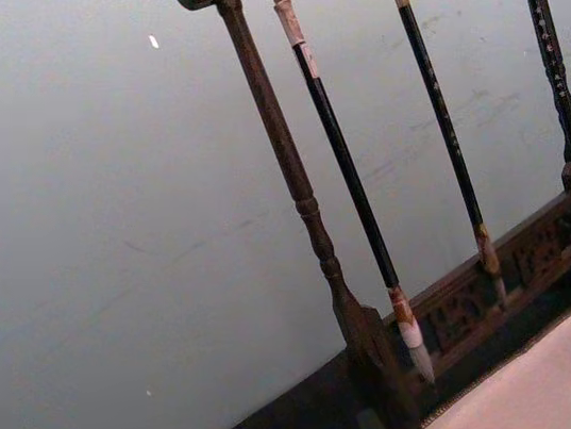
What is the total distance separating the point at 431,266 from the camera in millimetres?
470

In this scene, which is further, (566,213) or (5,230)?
(5,230)

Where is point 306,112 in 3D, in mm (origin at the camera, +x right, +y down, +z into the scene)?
(20, -95, 389)

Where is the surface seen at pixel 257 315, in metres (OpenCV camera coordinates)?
(-0.027, 0.097, 0.405)

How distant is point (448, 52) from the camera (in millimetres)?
432

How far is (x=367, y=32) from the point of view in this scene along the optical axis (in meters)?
0.395

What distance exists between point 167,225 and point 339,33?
0.235 meters

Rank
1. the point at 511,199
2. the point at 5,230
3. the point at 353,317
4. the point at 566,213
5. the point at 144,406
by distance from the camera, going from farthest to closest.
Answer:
1. the point at 511,199
2. the point at 144,406
3. the point at 5,230
4. the point at 566,213
5. the point at 353,317

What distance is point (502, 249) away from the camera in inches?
10.61

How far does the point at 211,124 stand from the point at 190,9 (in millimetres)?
156

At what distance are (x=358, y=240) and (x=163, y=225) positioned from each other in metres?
0.195

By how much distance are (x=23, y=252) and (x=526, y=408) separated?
36.1 centimetres

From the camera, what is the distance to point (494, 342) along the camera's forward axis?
278 mm

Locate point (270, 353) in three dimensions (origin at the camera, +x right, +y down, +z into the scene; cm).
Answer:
(-1.5, 13.7, 41.6)

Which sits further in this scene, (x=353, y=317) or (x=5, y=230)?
(x=5, y=230)

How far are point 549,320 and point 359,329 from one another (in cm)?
15.4

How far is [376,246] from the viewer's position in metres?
0.236

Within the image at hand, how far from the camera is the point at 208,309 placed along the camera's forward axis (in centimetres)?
38.7

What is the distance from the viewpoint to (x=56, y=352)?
0.350 metres

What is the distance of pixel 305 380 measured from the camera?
392mm

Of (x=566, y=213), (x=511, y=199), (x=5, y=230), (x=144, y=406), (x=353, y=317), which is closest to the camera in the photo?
(x=353, y=317)

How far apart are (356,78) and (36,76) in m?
0.272
